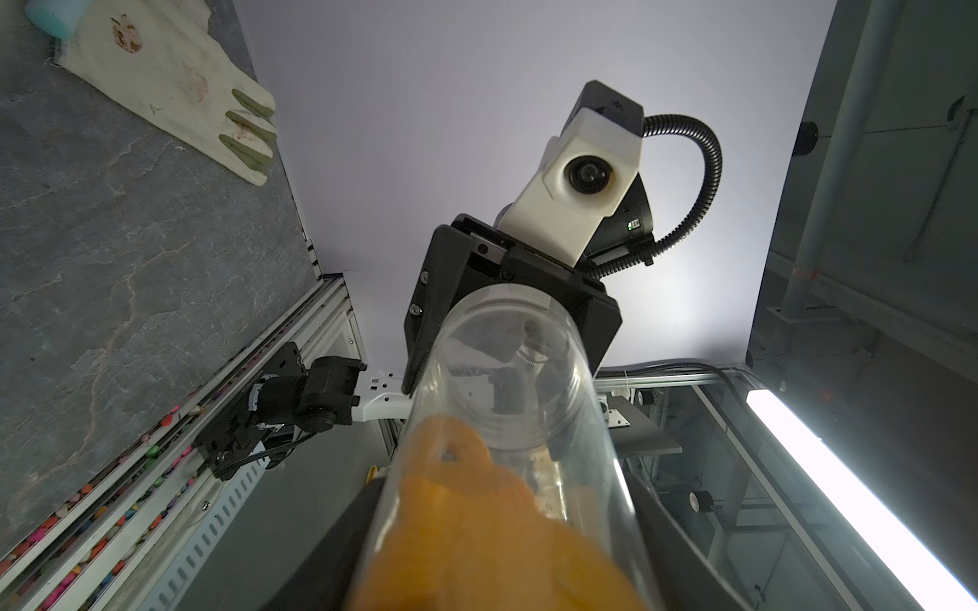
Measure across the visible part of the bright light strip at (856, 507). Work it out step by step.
True size ≈ 5.7 cm
Opposite edges: (845, 518), (872, 492)
Size in the image = sqrt((872 - 845)^2 + (518 - 492)^2) = 37 px
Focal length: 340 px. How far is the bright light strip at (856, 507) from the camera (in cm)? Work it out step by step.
Depth = focal length * true size / size in the image = 340 * 5.7 / 37 = 52.4 cm
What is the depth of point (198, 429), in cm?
38.7
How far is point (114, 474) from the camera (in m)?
0.32
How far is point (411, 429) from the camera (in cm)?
8.0
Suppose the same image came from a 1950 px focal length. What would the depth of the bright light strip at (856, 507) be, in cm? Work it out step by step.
Depth = focal length * true size / size in the image = 1950 * 5.7 / 37 = 300.4 cm
